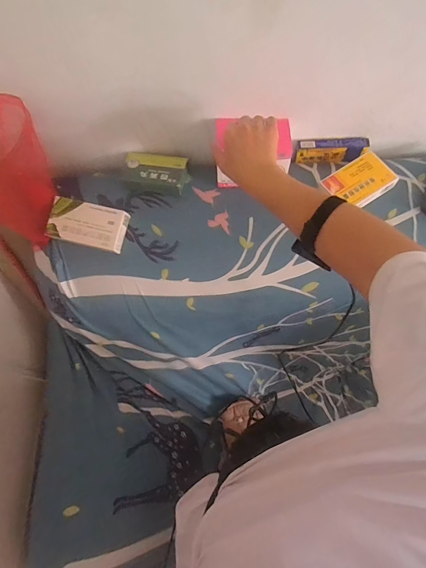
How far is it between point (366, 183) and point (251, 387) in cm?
59.1

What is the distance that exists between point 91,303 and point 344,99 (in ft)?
2.083

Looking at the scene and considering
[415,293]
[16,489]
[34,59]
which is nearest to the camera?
[415,293]

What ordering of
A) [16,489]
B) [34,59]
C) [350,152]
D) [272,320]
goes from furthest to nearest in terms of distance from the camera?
1. [16,489]
2. [272,320]
3. [350,152]
4. [34,59]

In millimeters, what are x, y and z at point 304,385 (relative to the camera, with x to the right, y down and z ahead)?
(269, 295, 940)

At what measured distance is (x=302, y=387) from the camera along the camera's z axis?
3.081 feet

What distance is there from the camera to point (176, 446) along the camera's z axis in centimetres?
86.9

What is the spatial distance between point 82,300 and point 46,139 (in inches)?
12.14

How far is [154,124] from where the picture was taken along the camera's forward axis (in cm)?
65.6

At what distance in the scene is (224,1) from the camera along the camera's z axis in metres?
0.548

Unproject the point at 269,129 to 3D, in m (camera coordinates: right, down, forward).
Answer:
(0.088, -0.234, 0.502)

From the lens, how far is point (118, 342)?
30.42 inches

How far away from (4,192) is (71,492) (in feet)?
2.339

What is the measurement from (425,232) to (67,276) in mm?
699

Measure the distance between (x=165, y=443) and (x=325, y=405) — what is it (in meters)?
0.450

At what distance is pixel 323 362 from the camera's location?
0.858 m

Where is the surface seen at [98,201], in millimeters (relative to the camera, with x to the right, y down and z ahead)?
(-220, -161, 667)

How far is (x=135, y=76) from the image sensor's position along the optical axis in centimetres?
61.0

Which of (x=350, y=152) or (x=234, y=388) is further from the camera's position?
(x=234, y=388)

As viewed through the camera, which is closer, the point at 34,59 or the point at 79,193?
the point at 34,59

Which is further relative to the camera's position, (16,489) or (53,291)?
(16,489)

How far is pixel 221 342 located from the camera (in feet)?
2.627

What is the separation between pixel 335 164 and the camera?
665 mm
